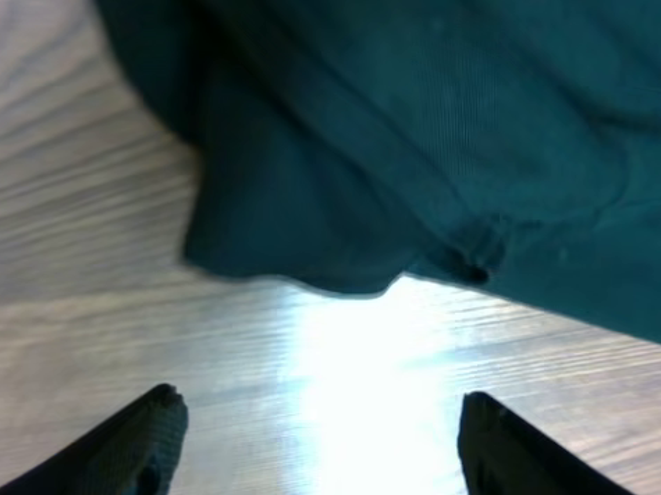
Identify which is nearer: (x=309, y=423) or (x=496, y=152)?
(x=496, y=152)

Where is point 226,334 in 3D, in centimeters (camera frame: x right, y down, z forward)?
(-5.3, 4.4, 22.8)

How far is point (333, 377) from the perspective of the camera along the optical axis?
247 millimetres

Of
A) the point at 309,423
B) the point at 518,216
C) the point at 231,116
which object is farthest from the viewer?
the point at 309,423

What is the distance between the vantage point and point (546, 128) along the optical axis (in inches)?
7.94

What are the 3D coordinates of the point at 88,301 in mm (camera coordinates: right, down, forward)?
(-115, 25, 212)

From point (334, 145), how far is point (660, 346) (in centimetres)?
23.1

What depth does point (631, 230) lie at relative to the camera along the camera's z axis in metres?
0.232

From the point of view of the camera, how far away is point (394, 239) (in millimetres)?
212

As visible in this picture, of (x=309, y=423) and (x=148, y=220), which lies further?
(x=309, y=423)

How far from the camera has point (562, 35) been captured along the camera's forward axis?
191 millimetres

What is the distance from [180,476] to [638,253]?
0.930ft

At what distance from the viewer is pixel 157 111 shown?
18.3 cm

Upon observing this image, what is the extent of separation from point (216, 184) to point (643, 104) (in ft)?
0.642

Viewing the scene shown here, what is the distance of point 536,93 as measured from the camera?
197 mm

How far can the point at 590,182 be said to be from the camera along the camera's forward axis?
8.41 inches

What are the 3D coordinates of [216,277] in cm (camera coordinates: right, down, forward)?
(-5.4, 1.4, 21.5)

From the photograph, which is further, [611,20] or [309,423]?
[309,423]

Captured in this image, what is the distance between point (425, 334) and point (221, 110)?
15.2 cm

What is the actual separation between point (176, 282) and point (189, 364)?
0.158 feet

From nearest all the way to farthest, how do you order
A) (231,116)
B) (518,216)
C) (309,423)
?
1. (231,116)
2. (518,216)
3. (309,423)

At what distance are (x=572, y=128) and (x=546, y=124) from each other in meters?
0.014

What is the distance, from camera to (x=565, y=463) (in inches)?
2.51
